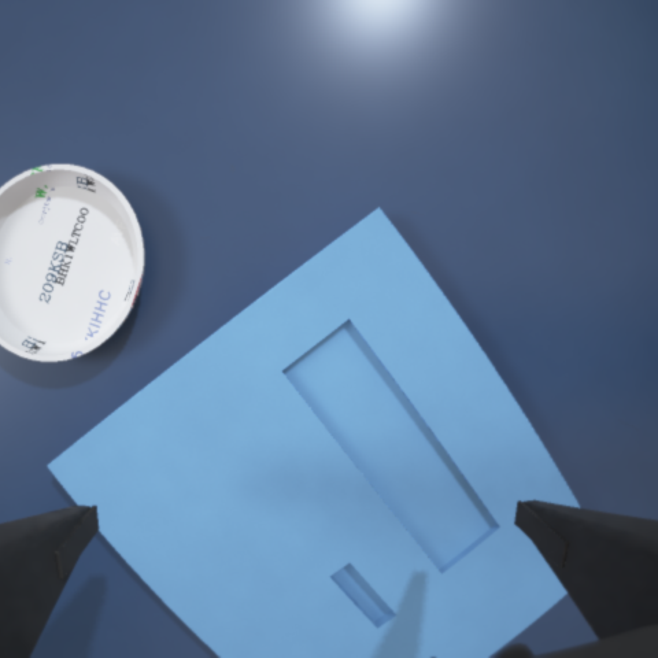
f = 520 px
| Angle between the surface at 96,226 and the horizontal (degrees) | 0 degrees |
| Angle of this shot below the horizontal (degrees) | 82 degrees |
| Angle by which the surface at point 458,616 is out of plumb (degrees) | 90 degrees |
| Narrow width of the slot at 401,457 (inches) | 1 inch |
